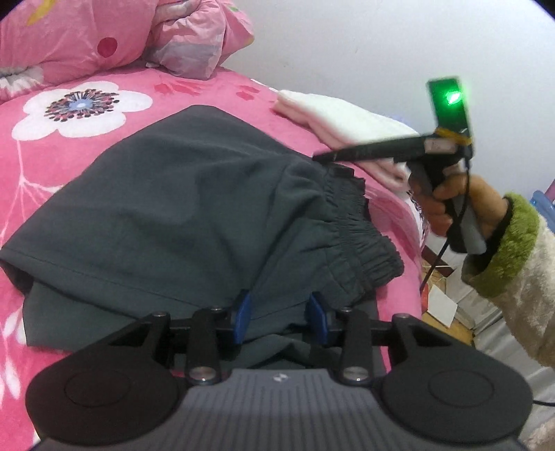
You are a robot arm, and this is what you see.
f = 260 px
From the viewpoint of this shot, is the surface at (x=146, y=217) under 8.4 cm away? no
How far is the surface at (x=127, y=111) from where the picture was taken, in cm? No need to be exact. 28 cm
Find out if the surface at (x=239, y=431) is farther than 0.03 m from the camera yes
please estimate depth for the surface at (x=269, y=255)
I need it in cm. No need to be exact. 16 cm
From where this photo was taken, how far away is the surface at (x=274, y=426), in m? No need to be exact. 0.04 m
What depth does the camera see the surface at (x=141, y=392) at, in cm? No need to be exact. 5 cm
